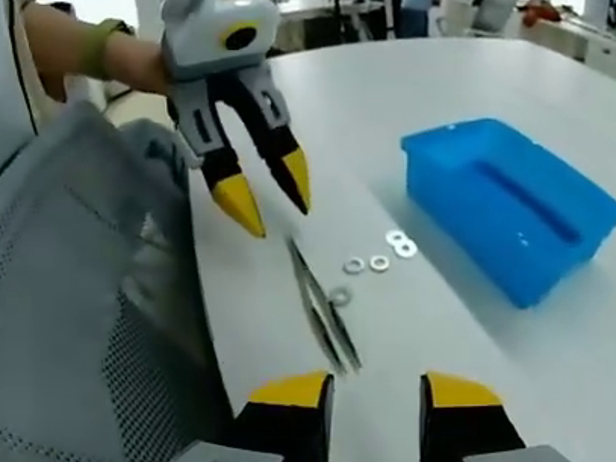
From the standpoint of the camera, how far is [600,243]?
0.146 metres

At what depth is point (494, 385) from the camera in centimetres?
14.9

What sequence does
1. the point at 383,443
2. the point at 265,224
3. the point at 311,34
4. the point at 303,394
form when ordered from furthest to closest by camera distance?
the point at 311,34 → the point at 265,224 → the point at 383,443 → the point at 303,394

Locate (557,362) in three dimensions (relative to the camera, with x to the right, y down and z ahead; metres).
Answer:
(0.153, 0.088, 0.145)

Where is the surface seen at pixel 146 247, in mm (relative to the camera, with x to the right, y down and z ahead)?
(-147, 16, 263)

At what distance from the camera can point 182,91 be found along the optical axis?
0.670ft

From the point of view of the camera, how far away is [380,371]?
17.2 centimetres

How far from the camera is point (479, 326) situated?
179 millimetres

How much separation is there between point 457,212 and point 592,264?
134 millimetres

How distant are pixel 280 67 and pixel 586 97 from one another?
0.672 meters

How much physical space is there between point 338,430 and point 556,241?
0.735 ft

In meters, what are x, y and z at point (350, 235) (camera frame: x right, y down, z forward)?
(0.034, 0.004, 0.254)

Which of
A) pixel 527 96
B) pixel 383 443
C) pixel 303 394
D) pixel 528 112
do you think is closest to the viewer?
pixel 303 394

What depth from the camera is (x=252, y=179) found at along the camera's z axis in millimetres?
330

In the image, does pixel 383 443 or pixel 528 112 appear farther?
pixel 528 112

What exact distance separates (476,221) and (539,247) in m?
0.074

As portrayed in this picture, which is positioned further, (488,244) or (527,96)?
(527,96)

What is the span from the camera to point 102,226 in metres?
0.231

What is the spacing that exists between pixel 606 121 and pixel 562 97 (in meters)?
0.105

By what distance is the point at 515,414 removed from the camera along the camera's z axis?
0.436 ft

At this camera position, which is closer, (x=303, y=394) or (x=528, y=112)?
(x=303, y=394)

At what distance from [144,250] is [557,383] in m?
0.329

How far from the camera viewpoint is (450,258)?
22.1 centimetres
